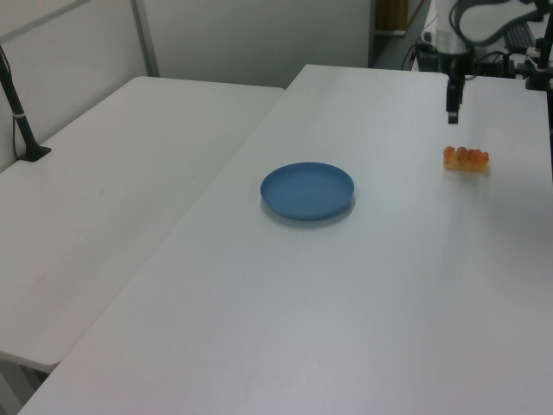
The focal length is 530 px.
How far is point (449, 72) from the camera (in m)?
1.16
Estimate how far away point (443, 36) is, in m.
1.11
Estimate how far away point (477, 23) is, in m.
0.97
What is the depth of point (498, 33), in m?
0.97
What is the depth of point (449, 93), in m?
1.16
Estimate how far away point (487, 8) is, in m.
0.95
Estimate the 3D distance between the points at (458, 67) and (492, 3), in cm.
21.3
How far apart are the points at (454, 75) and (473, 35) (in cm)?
18.3
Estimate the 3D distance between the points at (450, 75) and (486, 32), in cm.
19.9
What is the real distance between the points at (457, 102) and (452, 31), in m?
0.15
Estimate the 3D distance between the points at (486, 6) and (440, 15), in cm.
15.7
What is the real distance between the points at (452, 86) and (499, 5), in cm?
24.5
